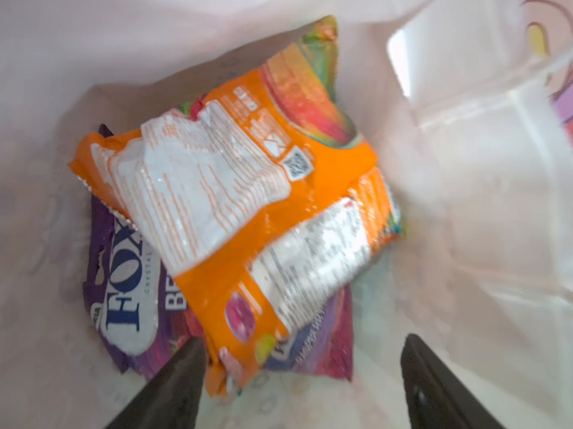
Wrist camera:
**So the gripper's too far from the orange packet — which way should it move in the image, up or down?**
Up

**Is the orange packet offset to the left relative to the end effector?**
Yes

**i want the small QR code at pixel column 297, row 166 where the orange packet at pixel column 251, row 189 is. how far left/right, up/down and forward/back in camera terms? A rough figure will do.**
2 cm to the left, then 1 cm down, then 1 cm back

